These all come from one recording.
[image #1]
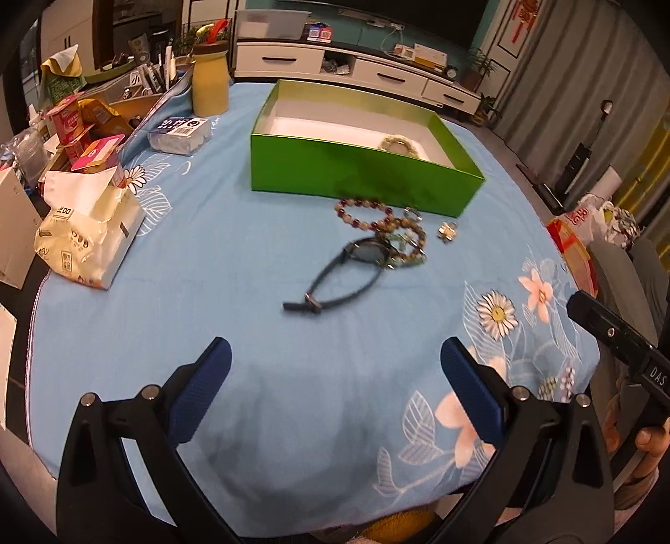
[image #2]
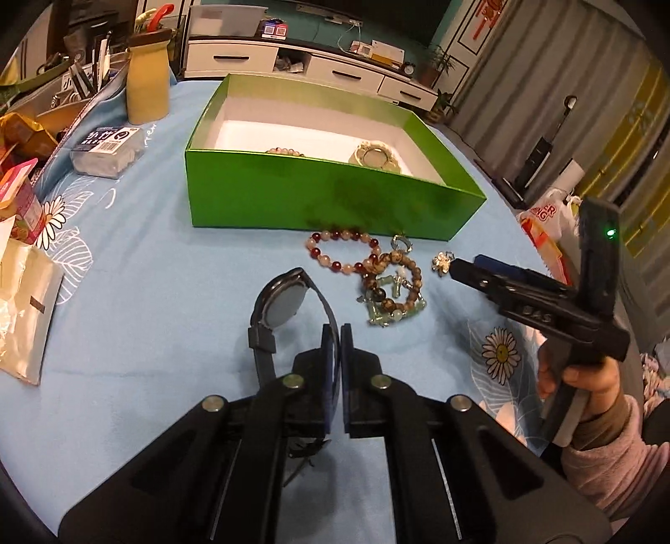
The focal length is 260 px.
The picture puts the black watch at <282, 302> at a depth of 12 centimeters.
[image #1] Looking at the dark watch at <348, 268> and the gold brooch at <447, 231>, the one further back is the gold brooch.
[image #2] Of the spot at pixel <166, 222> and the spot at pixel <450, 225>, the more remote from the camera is the spot at pixel <450, 225>.
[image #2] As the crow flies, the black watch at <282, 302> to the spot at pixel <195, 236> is 11 centimeters.
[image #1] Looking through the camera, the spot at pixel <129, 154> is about 25 centimeters away.
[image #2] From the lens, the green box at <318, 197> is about 19 centimeters away.
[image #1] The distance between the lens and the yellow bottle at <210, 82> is 31 centimeters.
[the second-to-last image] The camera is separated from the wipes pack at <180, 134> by 26 centimeters.
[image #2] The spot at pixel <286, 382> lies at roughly 8 centimeters from the camera.
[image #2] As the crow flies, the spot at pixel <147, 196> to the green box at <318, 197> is 16 centimeters.
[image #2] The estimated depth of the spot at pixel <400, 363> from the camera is 18 centimeters.
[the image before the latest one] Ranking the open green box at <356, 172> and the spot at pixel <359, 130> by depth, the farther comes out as the spot at pixel <359, 130>.
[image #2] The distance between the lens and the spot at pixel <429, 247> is 26 centimeters.
